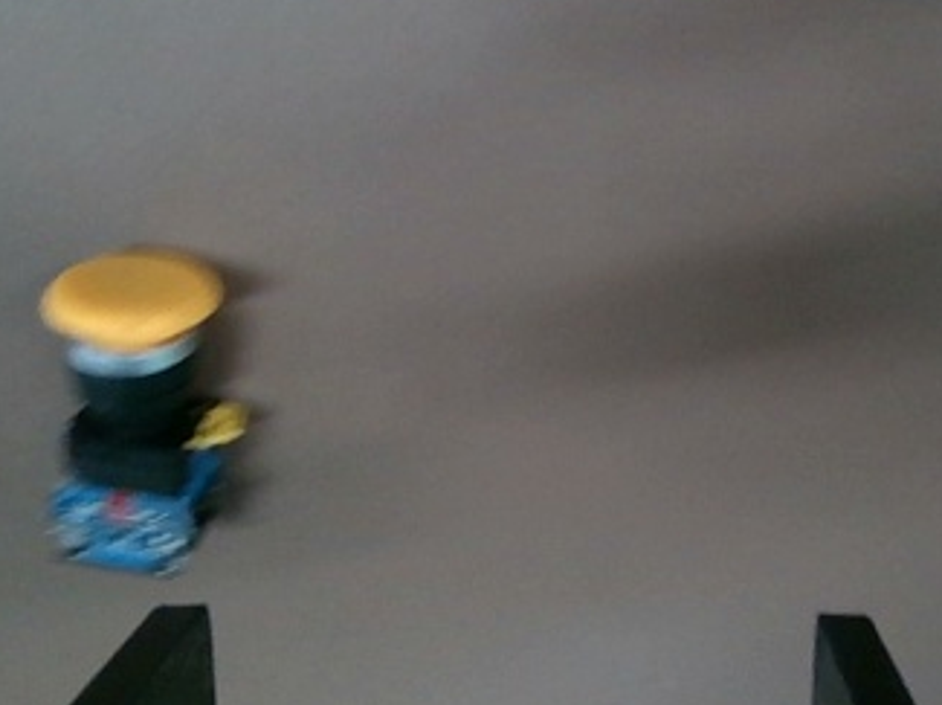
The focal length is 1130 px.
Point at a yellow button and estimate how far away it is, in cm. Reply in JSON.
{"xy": [128, 300], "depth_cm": 26.4}
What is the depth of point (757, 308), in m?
0.286
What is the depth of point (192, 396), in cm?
29.8
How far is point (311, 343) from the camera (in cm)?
29.3
